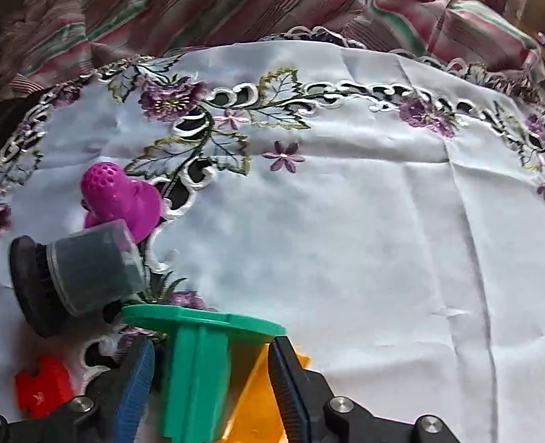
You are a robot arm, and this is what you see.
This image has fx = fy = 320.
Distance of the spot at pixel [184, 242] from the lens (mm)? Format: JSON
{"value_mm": 187}
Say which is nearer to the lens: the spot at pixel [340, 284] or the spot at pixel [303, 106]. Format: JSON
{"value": "spot at pixel [340, 284]"}
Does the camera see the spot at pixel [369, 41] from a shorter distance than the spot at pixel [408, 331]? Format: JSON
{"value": false}
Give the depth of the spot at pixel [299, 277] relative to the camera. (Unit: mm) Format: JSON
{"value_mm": 177}
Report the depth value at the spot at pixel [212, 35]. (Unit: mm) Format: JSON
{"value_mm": 414}
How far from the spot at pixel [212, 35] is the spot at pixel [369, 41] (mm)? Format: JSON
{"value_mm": 226}
